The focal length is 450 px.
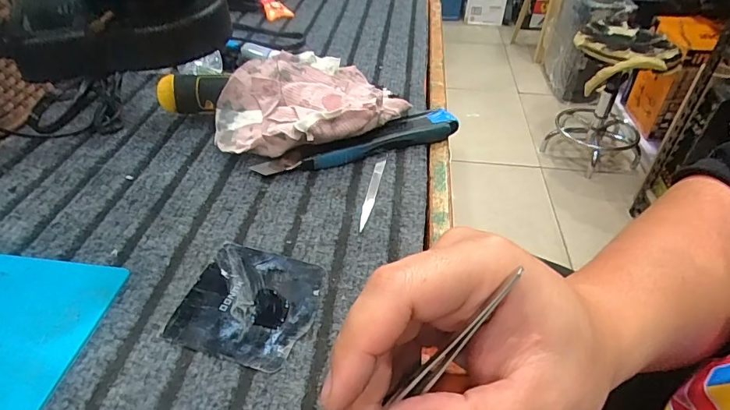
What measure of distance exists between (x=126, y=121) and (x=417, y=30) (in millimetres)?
393

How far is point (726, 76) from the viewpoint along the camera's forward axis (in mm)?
1209

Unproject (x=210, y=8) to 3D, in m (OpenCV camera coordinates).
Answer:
(-0.089, -0.114, 0.259)

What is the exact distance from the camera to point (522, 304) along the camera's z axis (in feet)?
0.557

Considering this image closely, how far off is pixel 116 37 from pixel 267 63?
19.0cm

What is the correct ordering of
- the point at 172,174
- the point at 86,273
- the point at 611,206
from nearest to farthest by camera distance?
the point at 86,273 < the point at 172,174 < the point at 611,206

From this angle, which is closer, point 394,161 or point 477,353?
point 477,353

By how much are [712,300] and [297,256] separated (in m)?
0.250

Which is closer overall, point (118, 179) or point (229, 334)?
point (229, 334)

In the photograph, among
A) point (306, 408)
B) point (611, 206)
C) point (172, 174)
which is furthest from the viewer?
point (611, 206)

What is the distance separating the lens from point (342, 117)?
1.161 feet

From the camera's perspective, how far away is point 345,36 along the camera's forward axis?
601 mm

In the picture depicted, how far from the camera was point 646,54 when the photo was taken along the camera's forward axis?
1422 mm

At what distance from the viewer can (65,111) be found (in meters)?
0.435

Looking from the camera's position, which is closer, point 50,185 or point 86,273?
point 86,273

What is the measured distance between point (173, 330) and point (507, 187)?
1.512 meters

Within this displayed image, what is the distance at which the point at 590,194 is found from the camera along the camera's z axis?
1.624 m

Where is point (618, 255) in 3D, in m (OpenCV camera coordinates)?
(0.153, 0.030, 0.271)

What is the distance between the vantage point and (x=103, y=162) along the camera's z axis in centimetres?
37.6

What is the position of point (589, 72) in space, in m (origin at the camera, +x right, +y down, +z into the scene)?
(1.018, -0.604, 2.041)

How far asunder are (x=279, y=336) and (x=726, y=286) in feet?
0.863

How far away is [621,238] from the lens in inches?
11.78

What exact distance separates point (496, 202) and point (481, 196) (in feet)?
0.178
